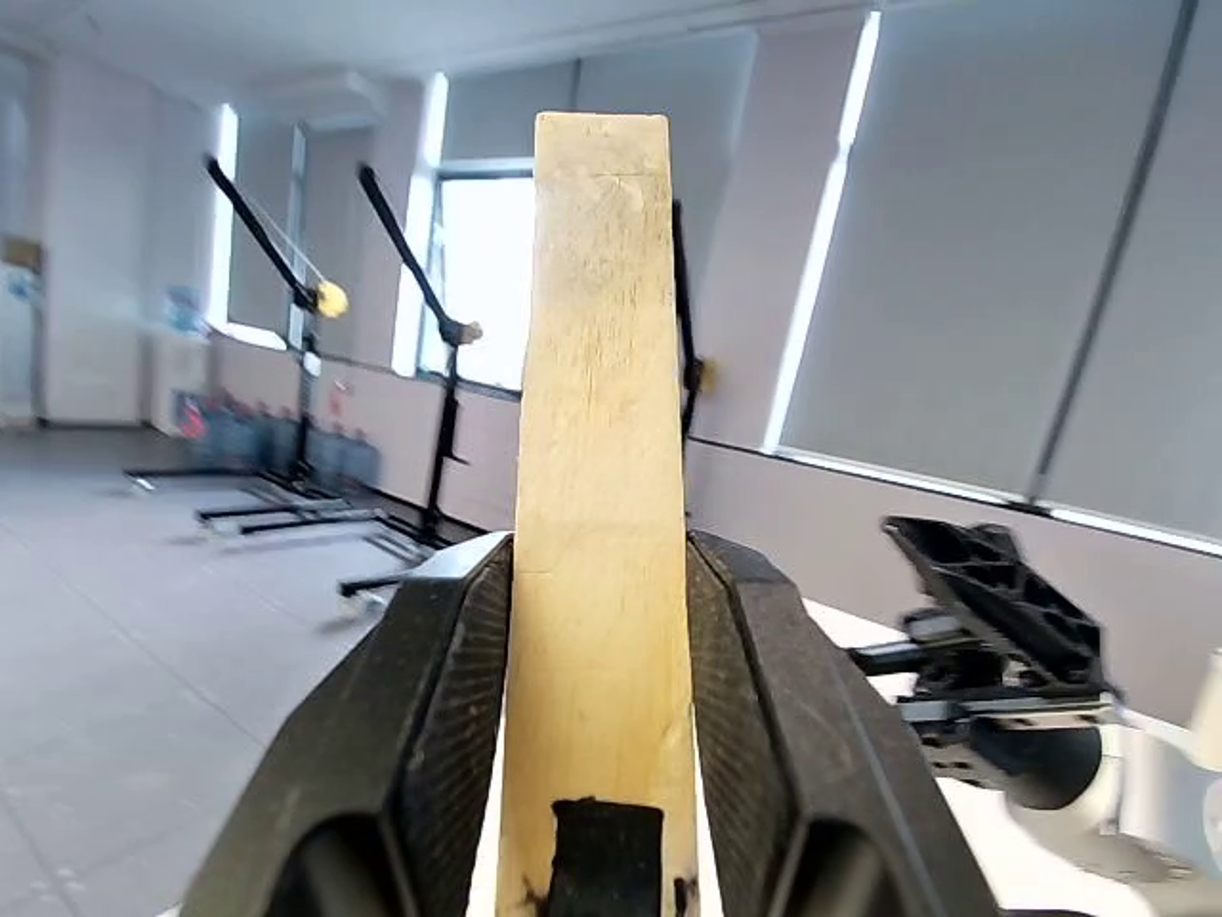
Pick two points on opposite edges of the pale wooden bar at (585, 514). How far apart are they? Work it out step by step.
True size: about 2.9 cm
Opposite edges: (516, 514), (684, 514)
Size in the image = 684 - 516 = 168 px
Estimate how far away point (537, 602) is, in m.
0.09
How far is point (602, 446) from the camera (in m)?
0.10
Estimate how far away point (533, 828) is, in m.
0.08
